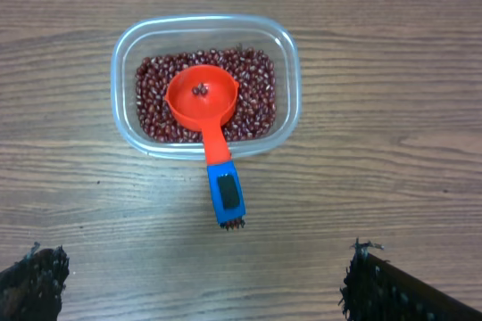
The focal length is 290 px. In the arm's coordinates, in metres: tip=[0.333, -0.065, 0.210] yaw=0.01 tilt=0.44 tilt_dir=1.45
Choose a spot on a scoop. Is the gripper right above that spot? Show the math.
Scoop: at (203, 111)
Where the gripper would land: (198, 192)
Gap right in the image ≈ 0.004 m
Gap up in the image ≈ 0.080 m
Image right, in the arm's axes = (cos(yaw), sin(yaw)) = (cos(0.01), sin(0.01)) = (1.000, 0.010)
Image up, in the arm's axes = (-sin(yaw), cos(yaw)) = (-0.010, 1.000)
Move = gap right · image right + gap up · image up = 0.004 · (1.000, 0.010) + 0.080 · (-0.010, 1.000) = (0.003, 0.080) m
Goal = tip + move = (0.333, -0.065) + (0.003, 0.080) = (0.336, 0.015) m
Distance to move = √(0.003² + 0.080²) = 0.080 m
Lined up (within 0.02 m)? 0.080 ≥ 0.02, so no
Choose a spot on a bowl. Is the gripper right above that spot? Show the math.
Bowl: at (162, 36)
Where the gripper would land: (198, 192)
Gap right in the image ≈ -0.034 m
Gap up in the image ≈ 0.144 m
Image right, in the arm's axes = (cos(yaw), sin(yaw)) = (cos(0.01), sin(0.01)) = (1.000, 0.010)
Image up, in the arm's axes = (-sin(yaw), cos(yaw)) = (-0.010, 1.000)
Move = gap right · image right + gap up · image up = -0.034 · (1.000, 0.010) + 0.144 · (-0.010, 1.000) = (-0.035, 0.144) m
Goal = tip + move = (0.333, -0.065) + (-0.035, 0.144) = (0.298, 0.079) m
Distance to move = √((-0.035)² + 0.144²) = 0.148 m
Lined up (within 0.02 m)? 0.148 ≥ 0.02, so no
